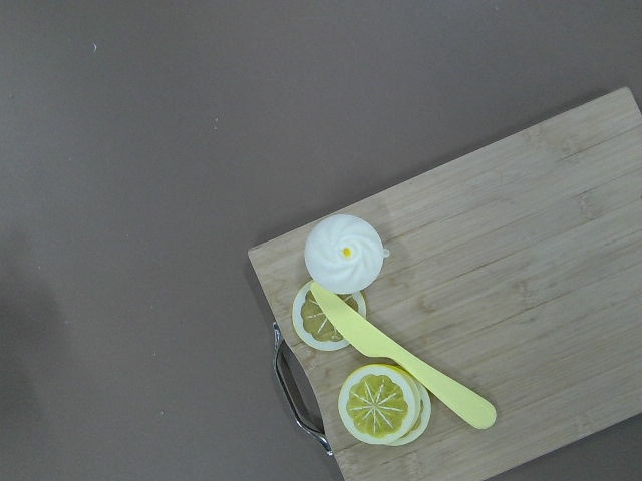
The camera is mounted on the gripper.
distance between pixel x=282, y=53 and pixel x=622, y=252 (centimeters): 31.8
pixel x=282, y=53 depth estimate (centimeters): 39.2
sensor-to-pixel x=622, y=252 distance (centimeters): 36.7
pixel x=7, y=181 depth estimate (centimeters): 39.8
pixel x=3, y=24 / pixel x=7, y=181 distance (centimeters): 13.9
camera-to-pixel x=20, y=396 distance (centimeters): 39.1
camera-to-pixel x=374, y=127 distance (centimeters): 38.7
